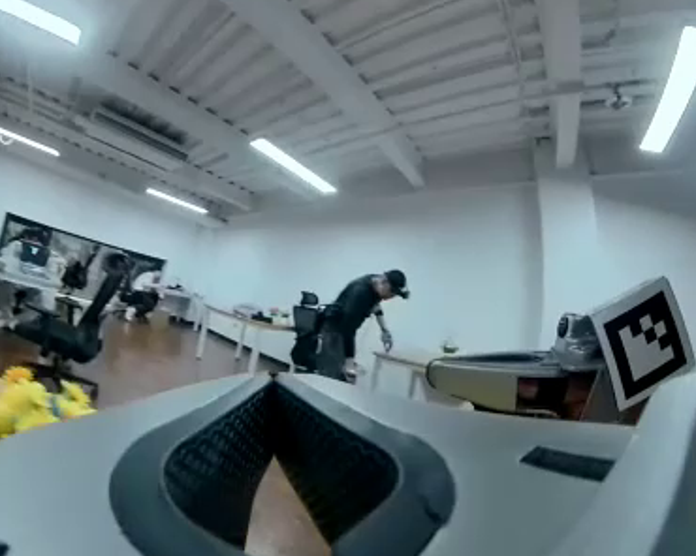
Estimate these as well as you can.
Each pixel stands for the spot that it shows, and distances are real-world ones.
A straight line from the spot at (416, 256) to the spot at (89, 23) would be 420cm long.
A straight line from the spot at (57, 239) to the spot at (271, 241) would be 401cm long.
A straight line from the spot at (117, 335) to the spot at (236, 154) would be 309cm long.
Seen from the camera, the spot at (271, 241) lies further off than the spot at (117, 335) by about 163cm.
